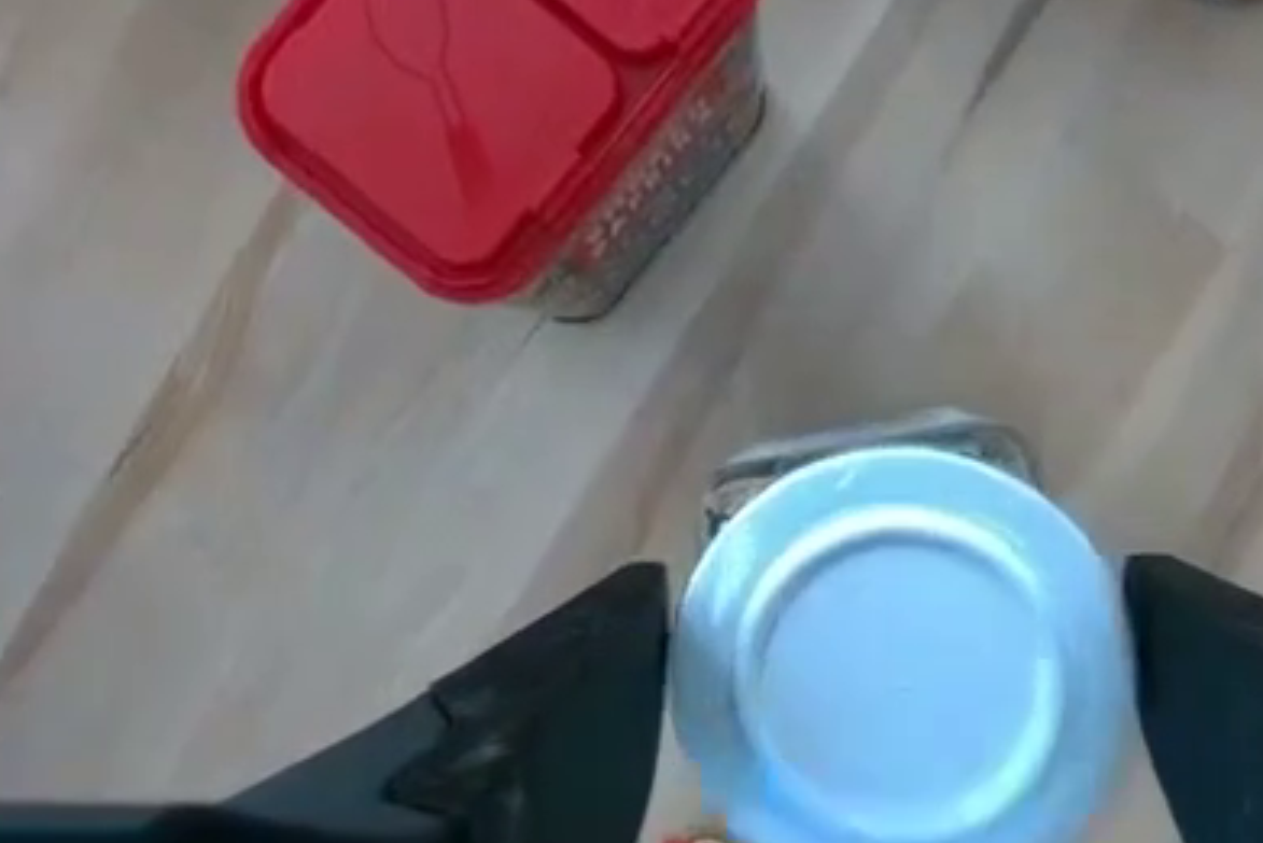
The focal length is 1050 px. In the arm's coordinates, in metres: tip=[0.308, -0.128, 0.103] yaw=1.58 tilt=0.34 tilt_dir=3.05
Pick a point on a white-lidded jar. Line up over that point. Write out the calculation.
White-lidded jar: pixel (906, 670)
Spot straight below the gripper: (881, 605)
Offset right in the picture ≈ 0.000 m
Offset up in the picture ≈ -0.004 m
Picture right, in the arm's axes = (cos(yaw), sin(yaw)) = (cos(1.58), sin(1.58)) = (-0.009, 1.000)
Picture up, in the arm's axes = (-sin(yaw), cos(yaw)) = (-1.000, -0.009)
Move = offset right · picture right + offset up · picture up = 0.000 · (-0.009, 1.000) + (-0.004) · (-1.000, -0.009) = (0.004, 0.000) m
New position = tip + move = (0.308, -0.128) + (0.004, 0.000) = (0.312, -0.128) m
Distance to move = √(0.004² + 0.000²) = 0.004 m
Lined up already (within 0.02 m)? 0.004 < 0.02, so yes
